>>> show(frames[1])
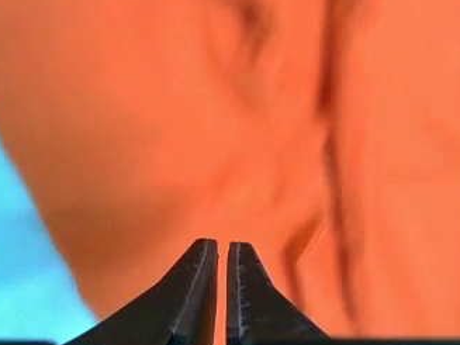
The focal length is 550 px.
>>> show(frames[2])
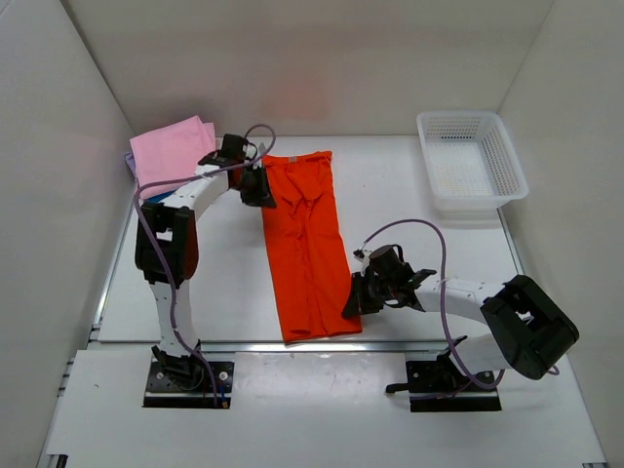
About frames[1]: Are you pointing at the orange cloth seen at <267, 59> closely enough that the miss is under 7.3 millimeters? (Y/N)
N
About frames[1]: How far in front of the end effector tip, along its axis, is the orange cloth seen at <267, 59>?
~96 millimeters
